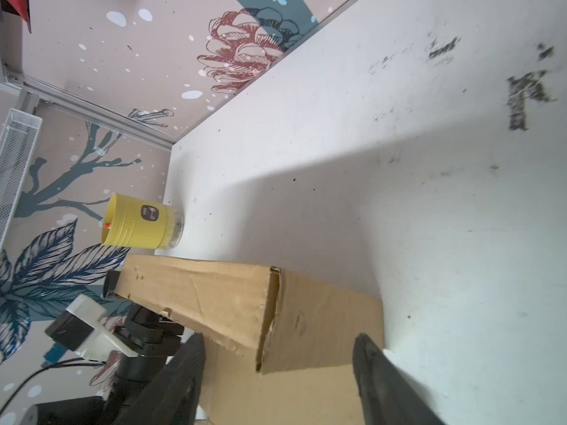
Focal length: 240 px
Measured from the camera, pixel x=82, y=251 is 661 mm away.
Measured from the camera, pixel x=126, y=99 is 662 mm away.
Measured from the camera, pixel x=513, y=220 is 189 mm away.
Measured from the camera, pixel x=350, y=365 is 252 mm away.
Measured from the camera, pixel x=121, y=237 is 523 mm away.
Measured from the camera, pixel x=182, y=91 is 621 mm away.
